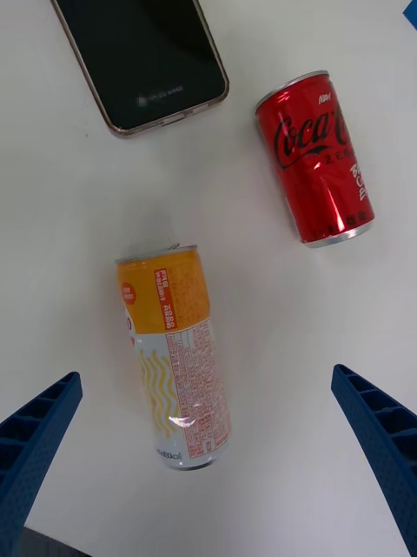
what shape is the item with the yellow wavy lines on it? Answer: It's a tall, slim cylinder.
Say whether the red can at pixel (319, 161) sits closer to the lens than the spot at (29, 499) does. Format: JSON Answer: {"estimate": false}
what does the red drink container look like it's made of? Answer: metal, probably aluminum
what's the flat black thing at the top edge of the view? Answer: a smartphone
which one is more distant the spot at (82, 166) or the black phone at pixel (143, 61)
Format: JSON Answer: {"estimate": "spot at (82, 166)"}
